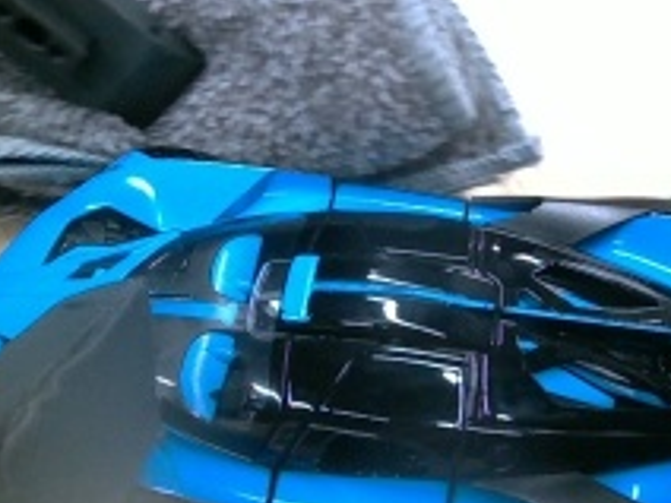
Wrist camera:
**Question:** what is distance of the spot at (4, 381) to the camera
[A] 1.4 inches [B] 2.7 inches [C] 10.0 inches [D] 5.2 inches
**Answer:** [B] 2.7 inches

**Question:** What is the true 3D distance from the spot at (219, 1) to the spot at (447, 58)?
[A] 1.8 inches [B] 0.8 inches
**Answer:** [A] 1.8 inches

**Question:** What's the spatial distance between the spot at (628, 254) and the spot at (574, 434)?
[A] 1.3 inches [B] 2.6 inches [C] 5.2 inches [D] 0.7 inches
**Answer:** [A] 1.3 inches

